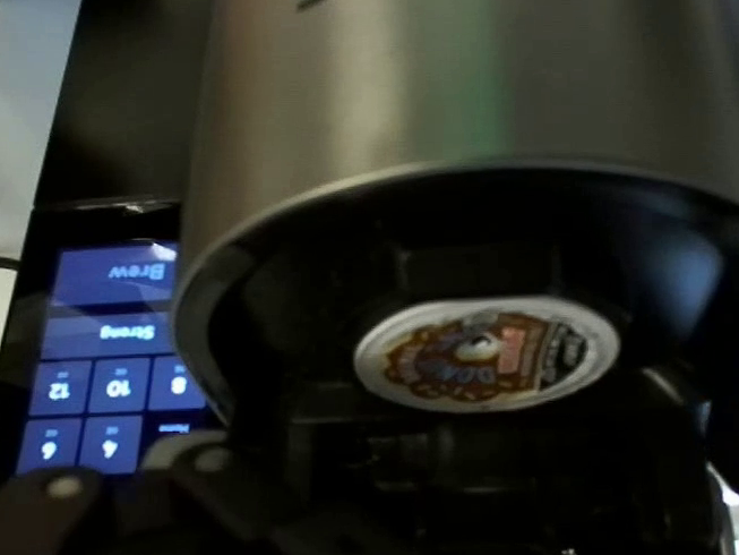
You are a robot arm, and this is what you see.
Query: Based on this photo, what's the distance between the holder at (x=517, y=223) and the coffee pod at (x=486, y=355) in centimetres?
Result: about 4.4 centimeters
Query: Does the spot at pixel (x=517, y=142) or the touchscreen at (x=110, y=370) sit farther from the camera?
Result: the touchscreen at (x=110, y=370)
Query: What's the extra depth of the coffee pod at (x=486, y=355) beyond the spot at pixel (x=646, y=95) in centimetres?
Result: about 4.5 centimeters
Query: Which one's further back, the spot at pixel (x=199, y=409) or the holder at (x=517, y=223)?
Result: the spot at pixel (x=199, y=409)
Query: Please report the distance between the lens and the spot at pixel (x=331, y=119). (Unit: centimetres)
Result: about 12.4 centimeters
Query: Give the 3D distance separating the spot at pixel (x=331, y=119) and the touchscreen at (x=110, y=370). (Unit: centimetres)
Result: about 14.4 centimeters
